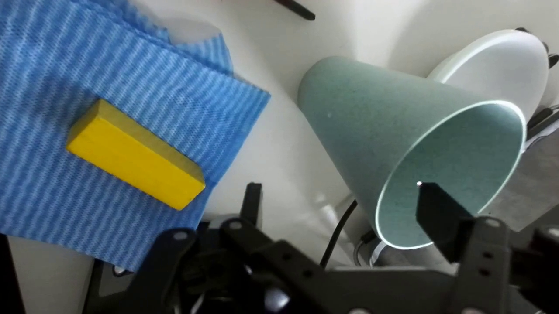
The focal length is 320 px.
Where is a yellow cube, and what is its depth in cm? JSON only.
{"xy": [135, 159], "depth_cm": 19.4}
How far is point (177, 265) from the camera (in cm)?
9.5
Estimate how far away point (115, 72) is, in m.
0.184
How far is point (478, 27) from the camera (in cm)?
27.5
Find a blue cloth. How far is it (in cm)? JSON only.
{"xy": [47, 188], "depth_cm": 20.7}
